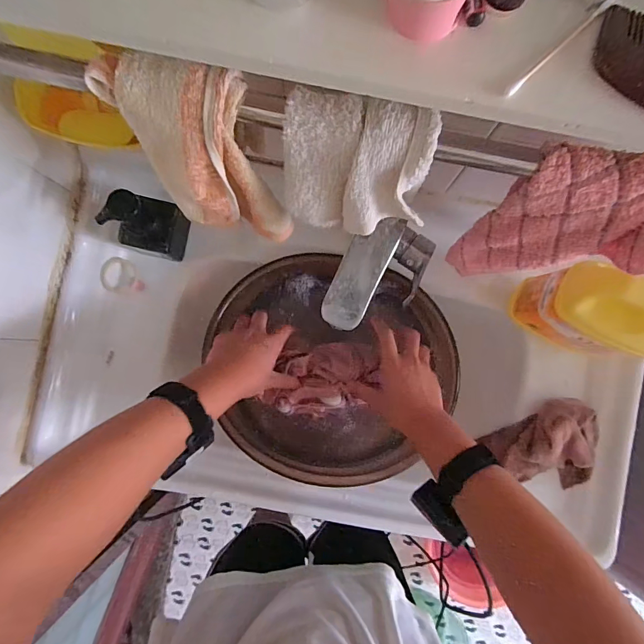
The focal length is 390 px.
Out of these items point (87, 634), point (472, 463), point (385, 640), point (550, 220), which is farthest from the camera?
point (87, 634)

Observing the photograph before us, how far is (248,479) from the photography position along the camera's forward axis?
0.545m

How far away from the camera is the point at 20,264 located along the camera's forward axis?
475 millimetres

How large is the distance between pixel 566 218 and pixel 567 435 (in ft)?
1.146

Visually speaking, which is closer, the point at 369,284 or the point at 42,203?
the point at 369,284

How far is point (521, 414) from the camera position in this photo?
1.882ft

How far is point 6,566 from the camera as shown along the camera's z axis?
9.59 inches

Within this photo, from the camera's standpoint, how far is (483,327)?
1.998ft

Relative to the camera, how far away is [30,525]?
0.857 ft

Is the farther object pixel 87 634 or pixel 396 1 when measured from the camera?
pixel 87 634

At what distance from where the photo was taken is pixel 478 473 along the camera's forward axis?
391 millimetres

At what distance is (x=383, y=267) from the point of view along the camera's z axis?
1.164 feet

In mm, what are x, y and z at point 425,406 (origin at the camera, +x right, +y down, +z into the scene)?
(125, 102, 466)

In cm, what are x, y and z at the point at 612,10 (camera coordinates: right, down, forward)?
(14.3, -15.2, 19.6)

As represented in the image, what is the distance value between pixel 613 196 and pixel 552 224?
0.045m

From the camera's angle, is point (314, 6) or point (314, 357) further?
point (314, 357)

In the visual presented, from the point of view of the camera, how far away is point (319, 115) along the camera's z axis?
26.1 cm

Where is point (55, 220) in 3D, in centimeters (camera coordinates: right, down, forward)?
(-33.9, -12.9, 51.3)

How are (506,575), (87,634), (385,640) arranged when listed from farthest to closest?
(87,634) → (385,640) → (506,575)

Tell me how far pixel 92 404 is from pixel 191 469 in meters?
0.179

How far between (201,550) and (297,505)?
87.3 cm

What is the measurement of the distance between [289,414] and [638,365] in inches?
18.79

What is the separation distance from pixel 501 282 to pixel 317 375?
0.984ft
